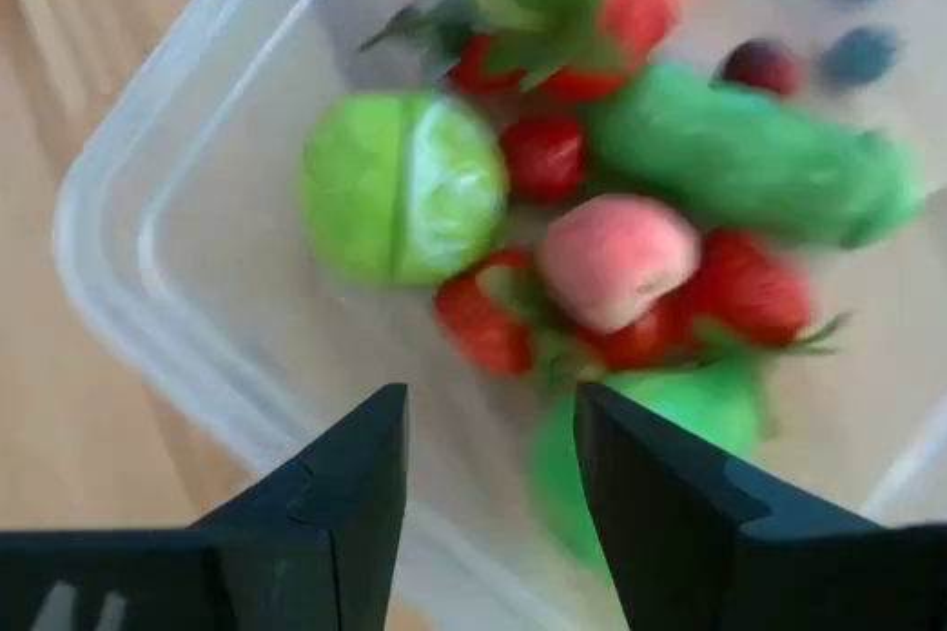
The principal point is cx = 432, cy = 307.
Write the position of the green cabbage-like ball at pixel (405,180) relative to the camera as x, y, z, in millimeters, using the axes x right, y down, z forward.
[-7, -28, 131]

